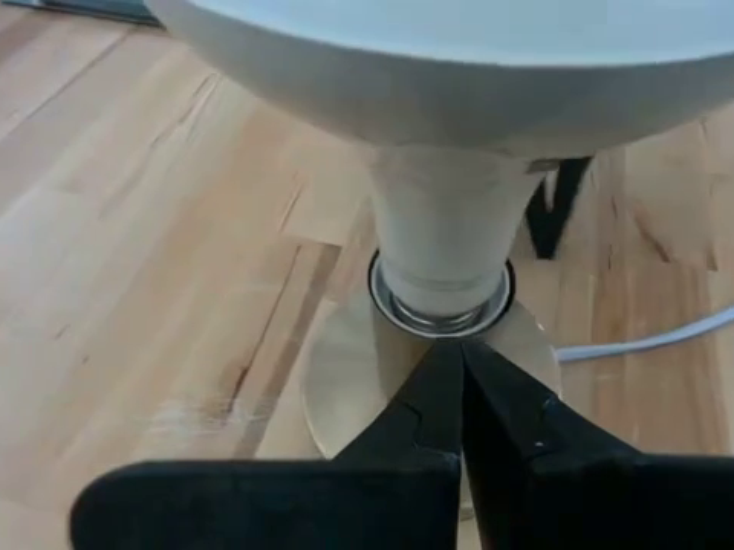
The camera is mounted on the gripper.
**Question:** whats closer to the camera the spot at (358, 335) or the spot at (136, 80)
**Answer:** the spot at (358, 335)

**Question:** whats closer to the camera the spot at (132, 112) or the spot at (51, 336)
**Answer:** the spot at (51, 336)

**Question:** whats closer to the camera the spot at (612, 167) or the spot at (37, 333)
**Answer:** the spot at (37, 333)

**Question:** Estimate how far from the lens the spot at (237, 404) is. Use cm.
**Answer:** 19.8 cm

